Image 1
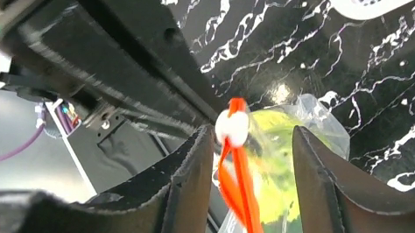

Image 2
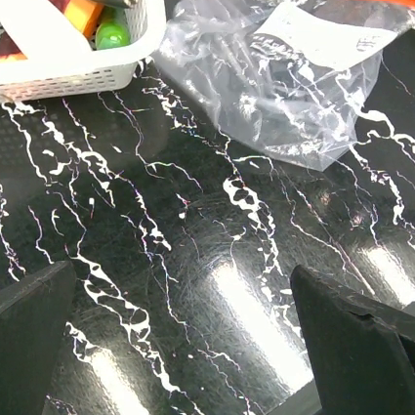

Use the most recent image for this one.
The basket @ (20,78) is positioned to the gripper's left.
